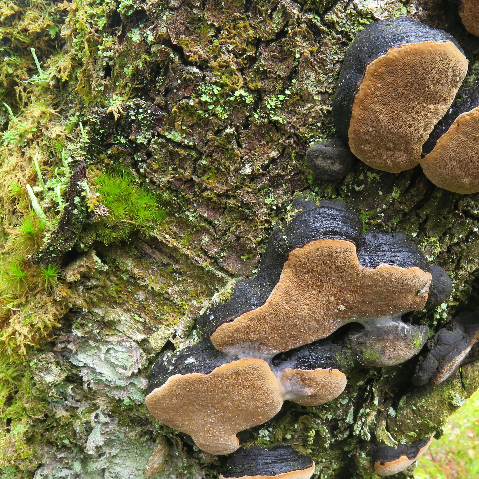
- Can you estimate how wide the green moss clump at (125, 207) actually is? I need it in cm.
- Around 4.1cm
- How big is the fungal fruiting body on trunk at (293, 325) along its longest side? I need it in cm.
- Around 17.3cm
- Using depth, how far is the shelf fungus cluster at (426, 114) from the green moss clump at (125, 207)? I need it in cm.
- Around 18.0cm
